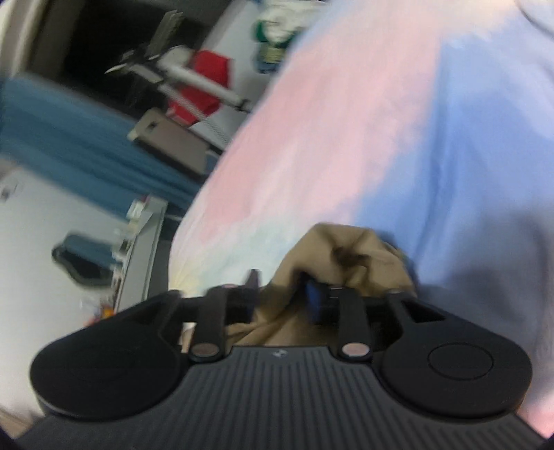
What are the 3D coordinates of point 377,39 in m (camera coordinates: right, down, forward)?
(0.112, -0.202, 0.230)

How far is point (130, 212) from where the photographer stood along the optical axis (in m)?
1.62

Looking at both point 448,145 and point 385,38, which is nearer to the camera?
point 448,145

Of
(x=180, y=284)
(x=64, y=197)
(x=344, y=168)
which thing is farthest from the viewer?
(x=64, y=197)

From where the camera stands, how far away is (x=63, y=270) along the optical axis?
1153 mm

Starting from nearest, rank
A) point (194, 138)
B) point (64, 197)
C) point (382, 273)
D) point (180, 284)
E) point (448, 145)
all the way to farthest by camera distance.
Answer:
point (382, 273) < point (448, 145) < point (180, 284) < point (194, 138) < point (64, 197)

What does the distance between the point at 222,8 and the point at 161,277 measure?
6.028 feet

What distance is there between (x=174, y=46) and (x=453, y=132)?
6.994ft

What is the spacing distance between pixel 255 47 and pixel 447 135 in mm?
1517

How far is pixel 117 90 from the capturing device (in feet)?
5.08

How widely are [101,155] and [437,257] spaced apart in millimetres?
1961

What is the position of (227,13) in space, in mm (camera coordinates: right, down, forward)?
(-312, -1175, 1134)

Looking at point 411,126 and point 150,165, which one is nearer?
point 411,126

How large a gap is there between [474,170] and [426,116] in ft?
0.20

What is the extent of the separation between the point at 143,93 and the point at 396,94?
2256mm

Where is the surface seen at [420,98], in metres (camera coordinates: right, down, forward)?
(0.109, -0.091, 0.164)

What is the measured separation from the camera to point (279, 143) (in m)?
0.35

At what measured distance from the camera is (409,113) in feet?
0.56

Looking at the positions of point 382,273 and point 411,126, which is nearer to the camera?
point 382,273

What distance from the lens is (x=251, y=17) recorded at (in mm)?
1173

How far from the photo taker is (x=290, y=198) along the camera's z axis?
10.93 inches

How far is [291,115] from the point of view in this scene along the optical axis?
345 mm

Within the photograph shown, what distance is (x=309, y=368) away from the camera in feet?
0.17
